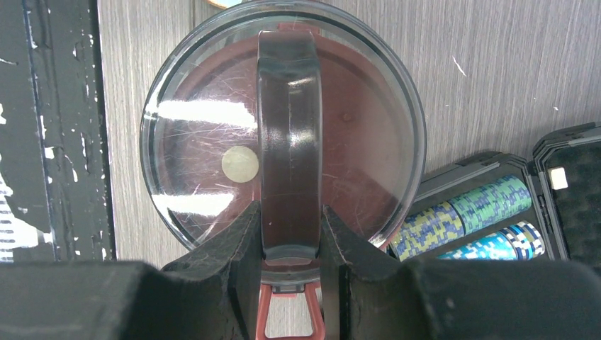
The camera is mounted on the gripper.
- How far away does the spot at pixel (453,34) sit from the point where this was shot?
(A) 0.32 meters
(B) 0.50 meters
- A
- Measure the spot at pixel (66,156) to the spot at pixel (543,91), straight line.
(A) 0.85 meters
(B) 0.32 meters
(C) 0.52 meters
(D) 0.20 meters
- C
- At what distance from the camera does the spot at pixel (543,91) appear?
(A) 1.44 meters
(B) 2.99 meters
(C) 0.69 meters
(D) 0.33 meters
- D
